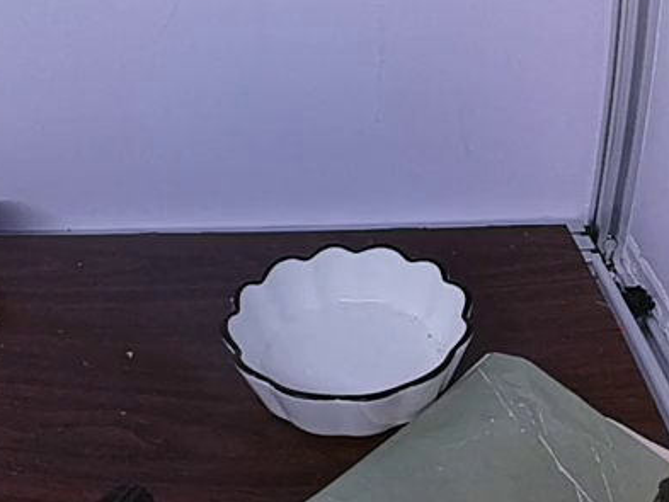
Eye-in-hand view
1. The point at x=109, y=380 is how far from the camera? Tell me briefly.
Approximately 34.8 cm.
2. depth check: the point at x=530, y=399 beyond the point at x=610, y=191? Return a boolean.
False
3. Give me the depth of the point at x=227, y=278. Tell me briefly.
Roughly 44.2 cm.
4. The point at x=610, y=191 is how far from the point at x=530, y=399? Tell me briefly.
Around 25.8 cm, point to point.
